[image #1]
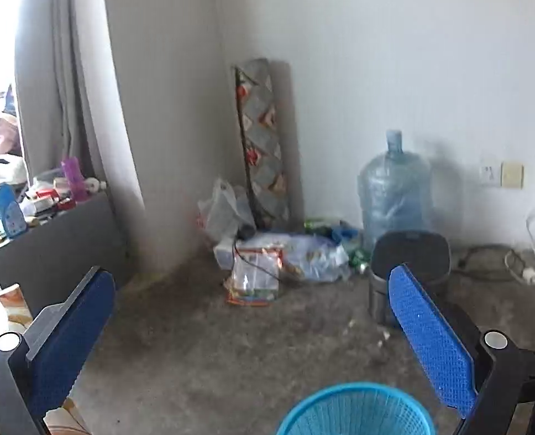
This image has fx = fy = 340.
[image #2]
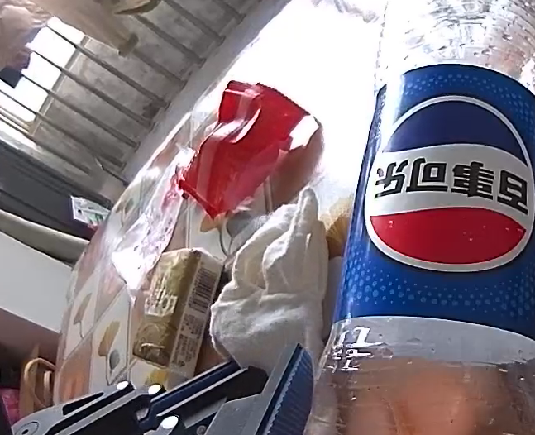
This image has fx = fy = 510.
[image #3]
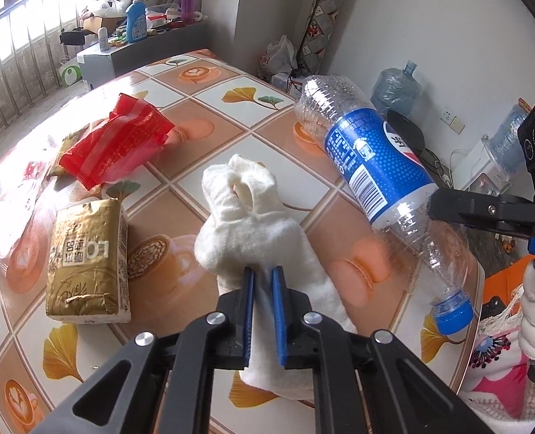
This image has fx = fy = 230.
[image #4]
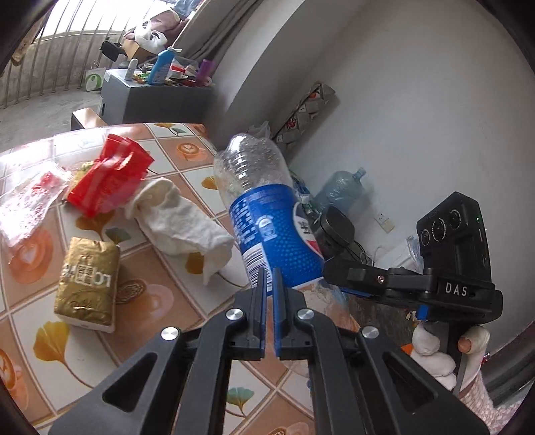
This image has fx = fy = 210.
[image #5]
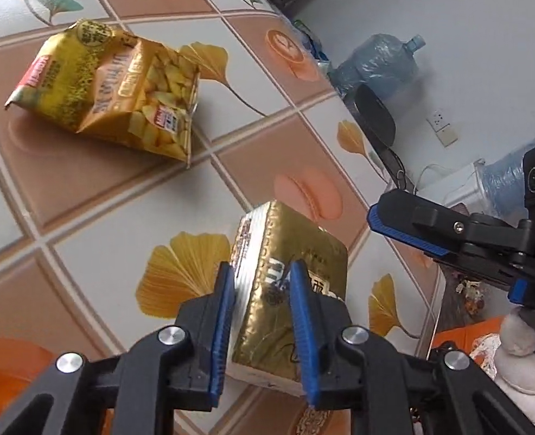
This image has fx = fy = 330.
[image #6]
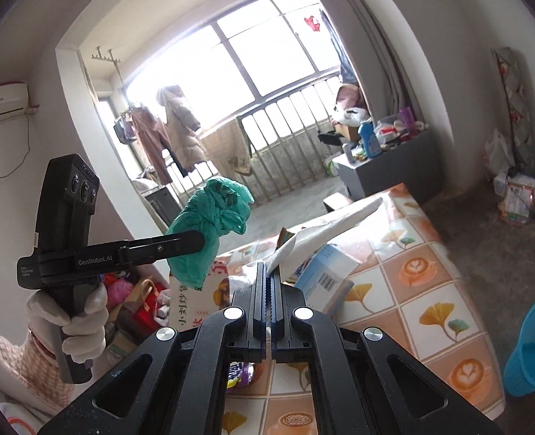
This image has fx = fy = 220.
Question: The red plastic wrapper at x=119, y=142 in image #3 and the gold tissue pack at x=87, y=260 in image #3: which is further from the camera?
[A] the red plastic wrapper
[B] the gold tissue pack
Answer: A

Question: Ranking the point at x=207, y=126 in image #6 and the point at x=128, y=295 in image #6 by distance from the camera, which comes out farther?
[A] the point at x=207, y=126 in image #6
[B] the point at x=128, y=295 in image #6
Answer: A

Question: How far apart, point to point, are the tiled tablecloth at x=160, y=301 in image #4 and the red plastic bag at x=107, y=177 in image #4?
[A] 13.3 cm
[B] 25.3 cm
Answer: A

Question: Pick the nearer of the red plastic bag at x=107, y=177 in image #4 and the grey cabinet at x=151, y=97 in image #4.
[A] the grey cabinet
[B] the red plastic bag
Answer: B

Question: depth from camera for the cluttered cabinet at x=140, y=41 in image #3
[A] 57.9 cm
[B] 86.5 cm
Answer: A

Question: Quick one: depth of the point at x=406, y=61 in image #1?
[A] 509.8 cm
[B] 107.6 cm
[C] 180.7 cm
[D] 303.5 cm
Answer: B

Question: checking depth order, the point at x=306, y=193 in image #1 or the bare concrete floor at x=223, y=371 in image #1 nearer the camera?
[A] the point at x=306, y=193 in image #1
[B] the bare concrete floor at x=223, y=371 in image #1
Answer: B

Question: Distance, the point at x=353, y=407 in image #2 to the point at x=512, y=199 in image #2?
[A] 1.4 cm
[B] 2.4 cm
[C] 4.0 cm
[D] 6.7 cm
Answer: D

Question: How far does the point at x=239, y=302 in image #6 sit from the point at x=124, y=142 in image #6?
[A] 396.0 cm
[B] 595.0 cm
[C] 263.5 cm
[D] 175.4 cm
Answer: C

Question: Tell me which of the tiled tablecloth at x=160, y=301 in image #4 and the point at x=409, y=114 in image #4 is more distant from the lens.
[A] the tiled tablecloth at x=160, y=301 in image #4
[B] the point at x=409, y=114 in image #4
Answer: B

